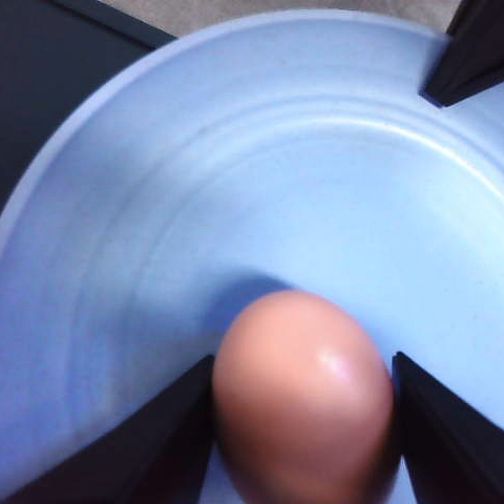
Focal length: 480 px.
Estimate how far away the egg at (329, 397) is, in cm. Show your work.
Real size ~ 3.9 cm
Edge pixels: (213, 397), (393, 397)
Apparent size = 393 - 213 = 180 px
Depth = focal length * real size / apparent size = 480 * 3.9 / 180 = 10.4 cm
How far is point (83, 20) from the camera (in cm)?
26.8
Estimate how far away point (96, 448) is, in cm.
8.0
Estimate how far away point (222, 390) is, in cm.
10.0
